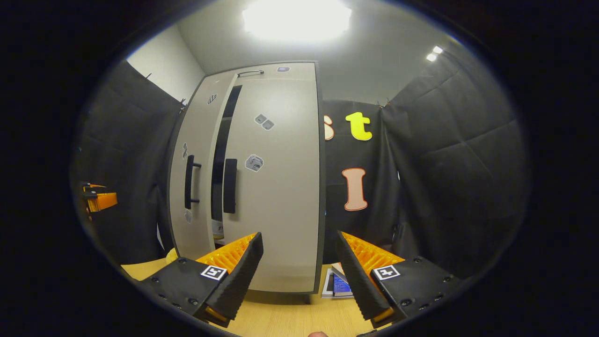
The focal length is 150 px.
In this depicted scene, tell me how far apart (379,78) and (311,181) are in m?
1.411

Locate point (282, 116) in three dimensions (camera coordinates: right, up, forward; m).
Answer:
(-0.051, 0.177, 0.396)

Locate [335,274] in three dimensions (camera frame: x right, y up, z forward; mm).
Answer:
(154, -509, 491)

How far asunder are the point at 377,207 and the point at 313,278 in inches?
27.46

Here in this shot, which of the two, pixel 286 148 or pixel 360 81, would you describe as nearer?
pixel 286 148

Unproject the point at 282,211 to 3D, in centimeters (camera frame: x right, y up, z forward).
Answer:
(-4.2, -10.9, 34.8)

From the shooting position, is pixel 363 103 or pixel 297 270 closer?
pixel 297 270

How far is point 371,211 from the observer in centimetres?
84.2

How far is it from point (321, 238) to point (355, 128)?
903 millimetres

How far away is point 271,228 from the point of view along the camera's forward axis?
1.113 ft

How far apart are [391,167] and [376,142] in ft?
0.758

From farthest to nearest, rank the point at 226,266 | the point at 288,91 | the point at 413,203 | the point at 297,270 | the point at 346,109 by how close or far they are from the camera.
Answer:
the point at 346,109 > the point at 413,203 > the point at 288,91 > the point at 297,270 > the point at 226,266

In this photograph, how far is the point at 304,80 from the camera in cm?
43.5

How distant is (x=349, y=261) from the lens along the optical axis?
9.1 centimetres

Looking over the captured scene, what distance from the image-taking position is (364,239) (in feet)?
2.642

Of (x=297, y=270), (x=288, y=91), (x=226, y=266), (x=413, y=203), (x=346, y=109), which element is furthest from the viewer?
(x=346, y=109)

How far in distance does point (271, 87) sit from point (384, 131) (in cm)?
88.8

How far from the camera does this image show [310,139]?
0.382m

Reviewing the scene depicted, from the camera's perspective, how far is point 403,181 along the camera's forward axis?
75.8 centimetres

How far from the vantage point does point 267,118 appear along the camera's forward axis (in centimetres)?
39.4

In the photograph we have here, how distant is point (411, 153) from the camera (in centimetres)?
67.4

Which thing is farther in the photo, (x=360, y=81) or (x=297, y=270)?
(x=360, y=81)

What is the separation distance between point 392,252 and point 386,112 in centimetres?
114.1
